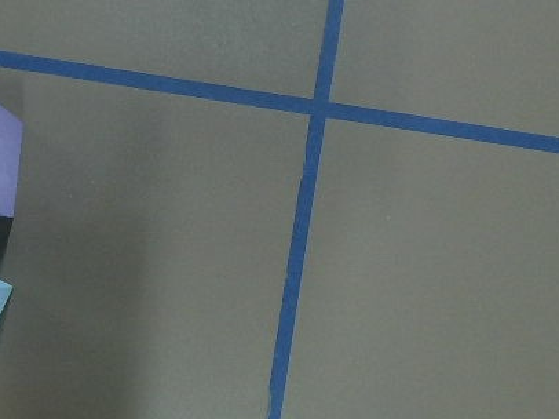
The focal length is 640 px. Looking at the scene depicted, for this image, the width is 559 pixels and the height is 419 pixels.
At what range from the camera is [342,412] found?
0.398 m

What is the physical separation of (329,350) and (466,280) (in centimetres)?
9.7

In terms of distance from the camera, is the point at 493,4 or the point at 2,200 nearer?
the point at 2,200

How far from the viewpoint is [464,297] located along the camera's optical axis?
41.3 centimetres

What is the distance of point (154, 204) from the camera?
0.397 m

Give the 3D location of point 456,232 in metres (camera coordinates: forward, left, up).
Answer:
(0.417, -0.112, -0.015)

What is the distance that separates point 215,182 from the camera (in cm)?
40.2

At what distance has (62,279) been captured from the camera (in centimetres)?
38.5

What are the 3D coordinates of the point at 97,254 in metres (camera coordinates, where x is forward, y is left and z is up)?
(0.389, 0.114, -0.028)

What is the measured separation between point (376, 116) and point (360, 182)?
44 mm

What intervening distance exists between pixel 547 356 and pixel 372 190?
15.2 cm

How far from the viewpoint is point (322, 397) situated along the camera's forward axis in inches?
15.64

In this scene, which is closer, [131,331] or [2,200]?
[2,200]

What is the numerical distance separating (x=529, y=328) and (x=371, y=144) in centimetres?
15.4

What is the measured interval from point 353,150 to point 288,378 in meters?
0.150

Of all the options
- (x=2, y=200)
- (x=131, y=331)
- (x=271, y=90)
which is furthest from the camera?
(x=271, y=90)

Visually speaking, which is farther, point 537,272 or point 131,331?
point 537,272

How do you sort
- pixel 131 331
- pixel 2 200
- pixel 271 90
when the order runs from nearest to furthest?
pixel 2 200 → pixel 131 331 → pixel 271 90

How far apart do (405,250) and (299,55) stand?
14.1 centimetres

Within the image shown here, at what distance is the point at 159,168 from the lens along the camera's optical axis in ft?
1.309

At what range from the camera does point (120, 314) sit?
15.25 inches

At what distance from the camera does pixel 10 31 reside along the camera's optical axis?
396 mm

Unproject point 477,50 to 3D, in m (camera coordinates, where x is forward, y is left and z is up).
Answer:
(0.430, -0.126, 0.102)
